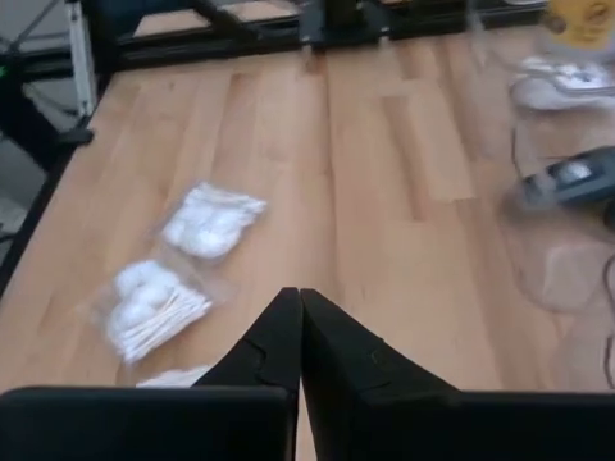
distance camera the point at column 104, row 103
Approx. 22.8 in
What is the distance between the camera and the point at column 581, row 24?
Approx. 19.8 in
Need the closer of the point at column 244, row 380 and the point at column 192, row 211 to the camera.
The point at column 244, row 380
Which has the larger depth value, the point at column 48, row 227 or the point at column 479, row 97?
The point at column 479, row 97
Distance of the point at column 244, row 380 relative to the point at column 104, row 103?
Approx. 24.7 in
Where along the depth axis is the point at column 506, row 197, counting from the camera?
Approx. 16.2 in
